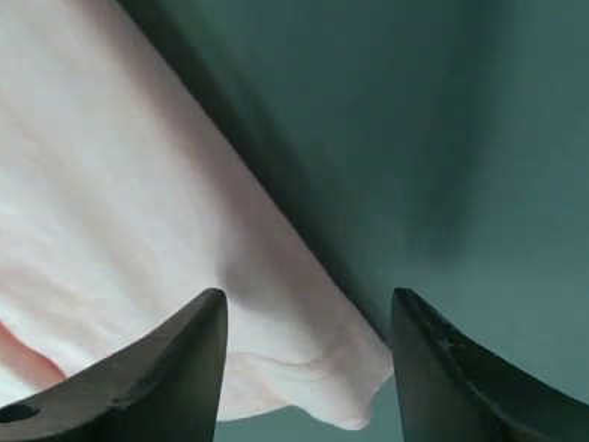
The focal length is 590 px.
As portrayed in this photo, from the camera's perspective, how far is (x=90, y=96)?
13.5 cm

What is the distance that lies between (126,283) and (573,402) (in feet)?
0.437

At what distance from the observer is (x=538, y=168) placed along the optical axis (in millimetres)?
130

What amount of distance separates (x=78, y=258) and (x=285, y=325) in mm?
65

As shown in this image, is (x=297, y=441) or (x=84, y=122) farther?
(x=297, y=441)

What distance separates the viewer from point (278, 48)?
124mm

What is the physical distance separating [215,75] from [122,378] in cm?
7.1

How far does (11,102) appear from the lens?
0.144 m

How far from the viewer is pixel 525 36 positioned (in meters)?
0.111

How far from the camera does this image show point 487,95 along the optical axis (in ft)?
0.397

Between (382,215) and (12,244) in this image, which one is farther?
(12,244)

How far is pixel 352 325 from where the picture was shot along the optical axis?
17.2 cm

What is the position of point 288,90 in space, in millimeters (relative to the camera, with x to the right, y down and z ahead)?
(-1, -29, 130)

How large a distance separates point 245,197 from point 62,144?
47 mm

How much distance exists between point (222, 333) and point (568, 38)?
0.097 m

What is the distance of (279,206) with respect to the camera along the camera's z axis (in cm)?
15.4

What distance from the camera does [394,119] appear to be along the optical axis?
129 millimetres

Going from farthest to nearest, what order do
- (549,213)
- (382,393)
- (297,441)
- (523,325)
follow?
(297,441) > (382,393) > (523,325) > (549,213)

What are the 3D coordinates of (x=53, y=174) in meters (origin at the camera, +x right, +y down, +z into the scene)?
(-0.063, -0.012, 0.157)

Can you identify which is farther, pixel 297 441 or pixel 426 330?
pixel 297 441

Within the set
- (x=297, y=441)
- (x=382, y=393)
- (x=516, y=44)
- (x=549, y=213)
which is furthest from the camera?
(x=297, y=441)

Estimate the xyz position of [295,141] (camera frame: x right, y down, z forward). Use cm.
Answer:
(0.0, -1.9, 13.9)
